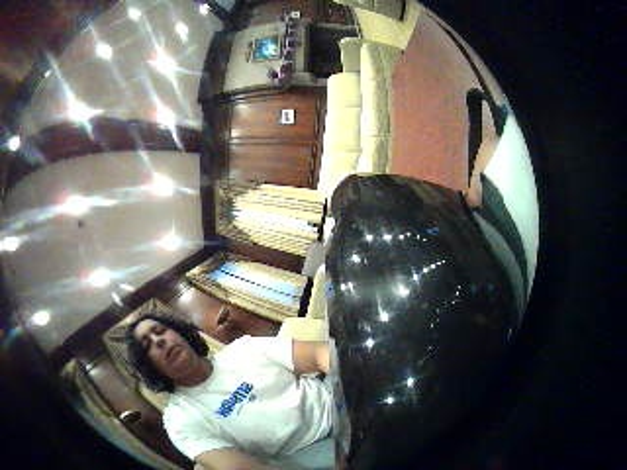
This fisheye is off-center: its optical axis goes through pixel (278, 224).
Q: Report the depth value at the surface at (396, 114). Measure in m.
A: 0.48 metres
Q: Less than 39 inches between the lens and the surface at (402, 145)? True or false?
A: true
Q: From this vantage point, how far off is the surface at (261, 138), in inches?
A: 116 inches
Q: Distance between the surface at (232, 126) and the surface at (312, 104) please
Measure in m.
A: 1.86 metres
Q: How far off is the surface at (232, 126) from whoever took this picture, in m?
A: 3.06 metres
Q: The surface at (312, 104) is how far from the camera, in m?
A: 2.40 metres
